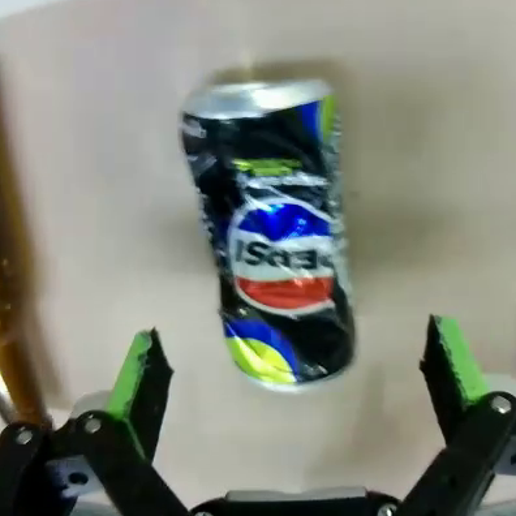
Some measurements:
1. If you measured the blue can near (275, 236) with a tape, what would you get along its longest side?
109 millimetres
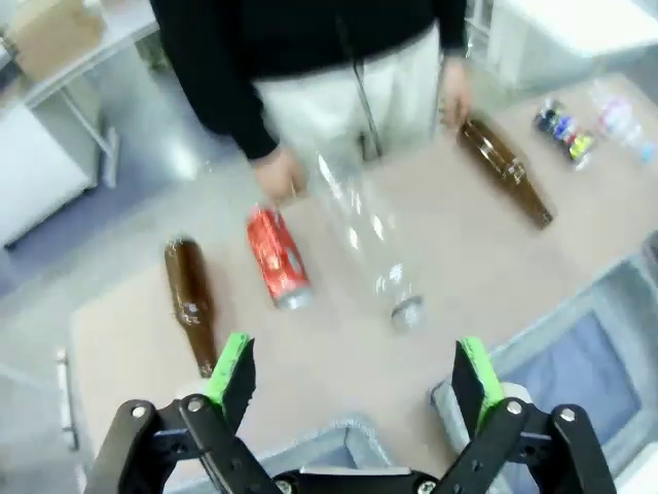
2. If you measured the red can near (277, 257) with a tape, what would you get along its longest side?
145 millimetres
